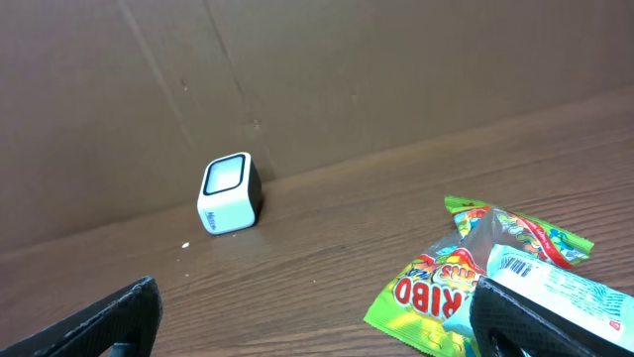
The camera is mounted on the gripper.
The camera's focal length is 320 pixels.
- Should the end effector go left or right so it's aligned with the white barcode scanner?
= left
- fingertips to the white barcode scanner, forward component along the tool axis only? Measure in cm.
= 37
